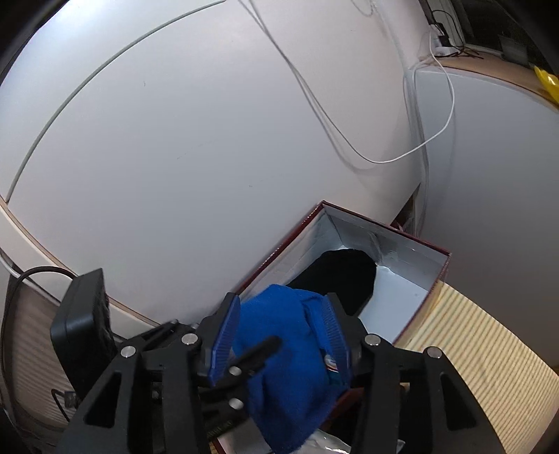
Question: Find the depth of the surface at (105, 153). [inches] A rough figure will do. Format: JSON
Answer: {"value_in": 5}

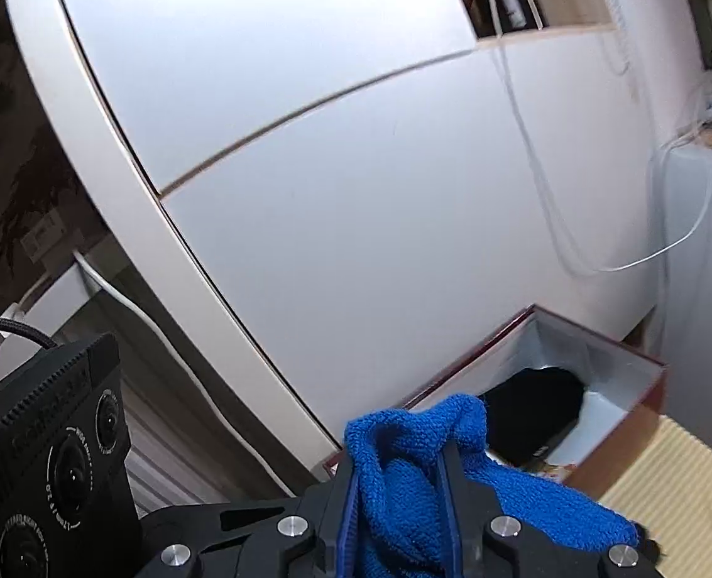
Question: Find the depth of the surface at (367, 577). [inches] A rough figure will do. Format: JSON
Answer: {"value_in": 4}

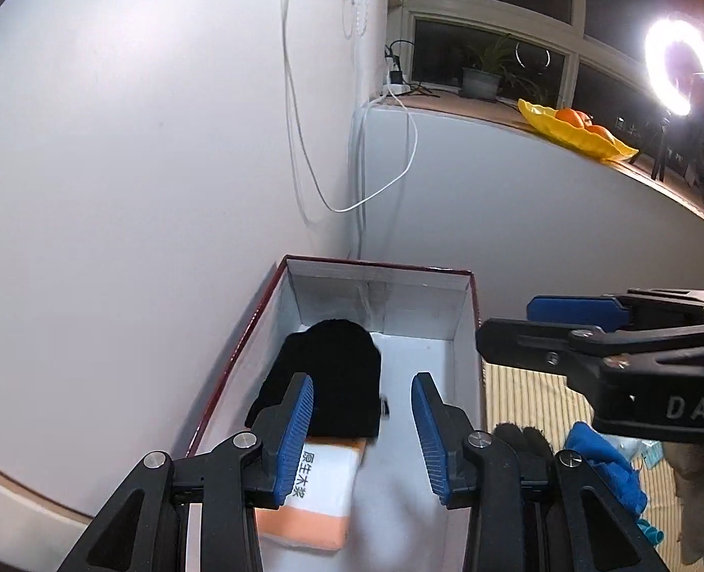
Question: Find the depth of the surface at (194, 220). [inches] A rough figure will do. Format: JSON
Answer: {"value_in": 7}

